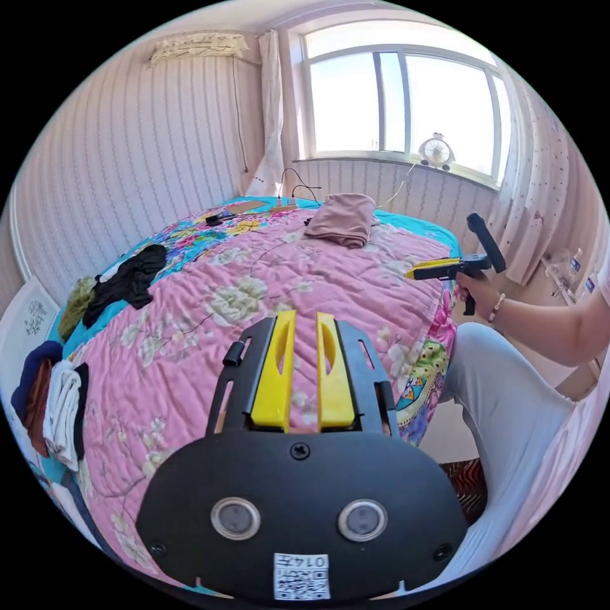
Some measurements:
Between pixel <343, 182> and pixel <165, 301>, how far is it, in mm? Around 1782 mm.
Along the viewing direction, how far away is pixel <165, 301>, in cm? Around 46.8 cm.
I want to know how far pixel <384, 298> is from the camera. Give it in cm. Around 41.5 cm.
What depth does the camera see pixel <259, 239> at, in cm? Around 72.3 cm.
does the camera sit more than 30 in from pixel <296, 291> No.
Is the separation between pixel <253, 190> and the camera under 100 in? Yes.
